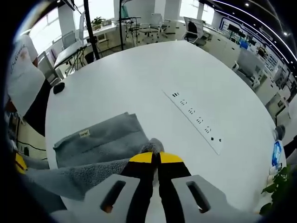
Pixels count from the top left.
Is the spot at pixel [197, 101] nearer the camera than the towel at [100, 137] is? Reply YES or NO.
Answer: NO.
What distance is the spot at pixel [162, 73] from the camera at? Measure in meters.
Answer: Roughly 0.414 m.
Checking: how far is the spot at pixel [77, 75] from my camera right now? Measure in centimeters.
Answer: Roughly 41.2 cm.
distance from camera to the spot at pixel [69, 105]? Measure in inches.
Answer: Roughly 12.1 in.
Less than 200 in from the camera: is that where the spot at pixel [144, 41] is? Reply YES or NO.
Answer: YES.
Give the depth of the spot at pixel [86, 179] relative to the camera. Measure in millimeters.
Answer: Roughly 153 mm.
